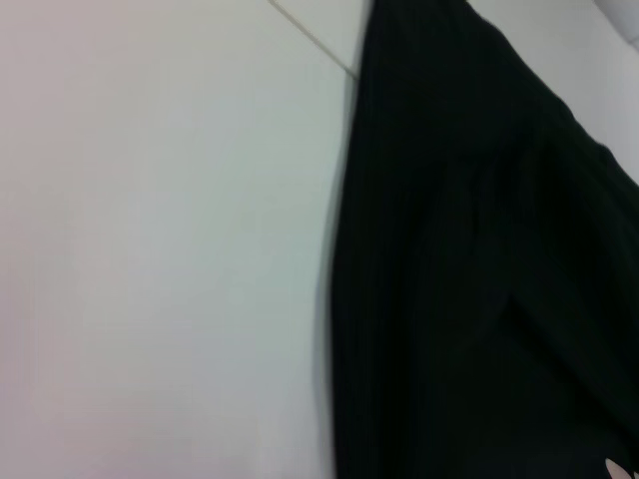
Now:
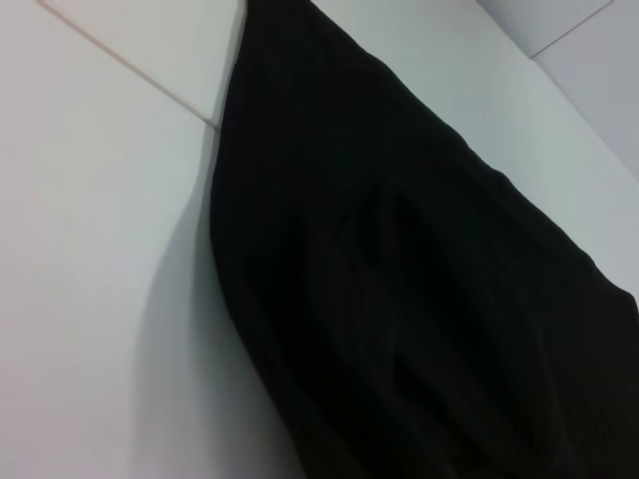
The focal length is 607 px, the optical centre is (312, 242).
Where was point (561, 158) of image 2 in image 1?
out of view
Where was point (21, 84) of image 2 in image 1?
[192, 14]
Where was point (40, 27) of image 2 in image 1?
out of view
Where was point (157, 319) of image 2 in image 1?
[308, 243]
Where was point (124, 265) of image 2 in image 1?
[279, 191]
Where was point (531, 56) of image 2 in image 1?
[629, 41]
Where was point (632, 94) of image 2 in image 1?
out of view
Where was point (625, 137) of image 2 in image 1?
out of view
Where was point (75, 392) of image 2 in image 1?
[246, 296]
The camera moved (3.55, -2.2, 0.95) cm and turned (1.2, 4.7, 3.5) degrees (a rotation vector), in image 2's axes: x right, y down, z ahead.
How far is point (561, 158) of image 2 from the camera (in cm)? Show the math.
In image 1: out of view, so can't triangulate
Depth by eye ≈ 74.8 cm
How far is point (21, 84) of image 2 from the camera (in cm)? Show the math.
In image 1: (192, 14)
Lens distortion: small
With the camera's turn undone = (192, 14) rotated by (-1.2, -4.7, -3.5) degrees = (127, 33)
Parallax in x = 127 - 21 = 106 px
Pixels from centre = 127 - 312 = -185 px
Depth = (focal length × move right - pixels from centre × move ahead) / parallax = (607 × 3.55 - (-185) × 0.95) / 106 = (2154.85 - (-175.75)) / 106 = 2330.6 / 106 = 22.0 cm
